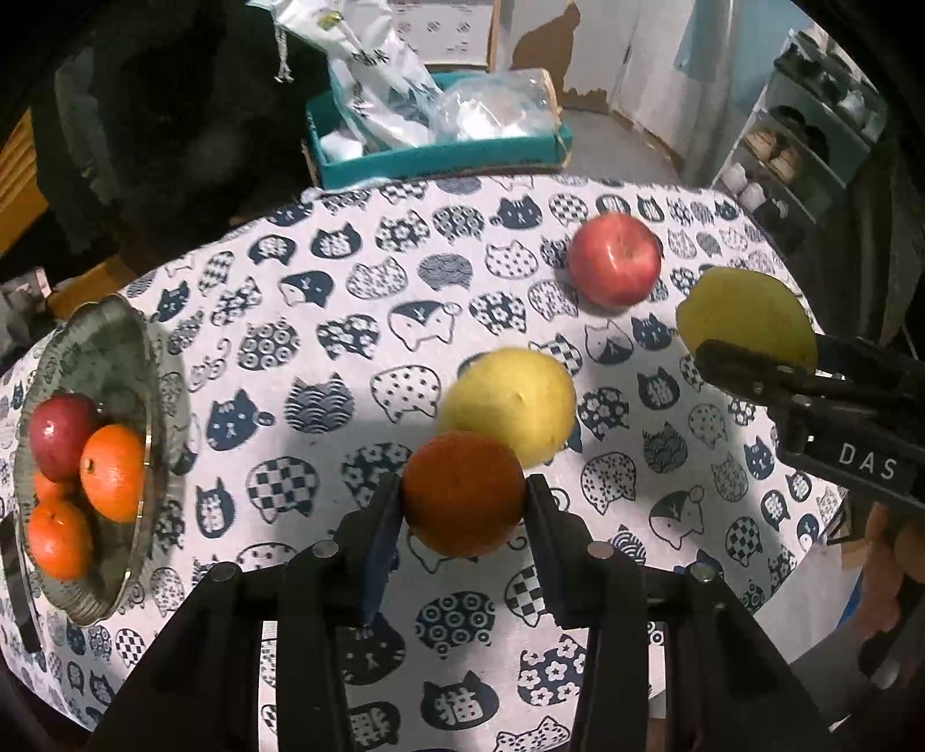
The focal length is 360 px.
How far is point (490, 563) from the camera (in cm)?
17.3
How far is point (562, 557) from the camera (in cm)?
7.2
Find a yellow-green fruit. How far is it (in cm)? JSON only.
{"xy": [515, 395], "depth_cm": 15.0}
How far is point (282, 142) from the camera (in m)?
0.402
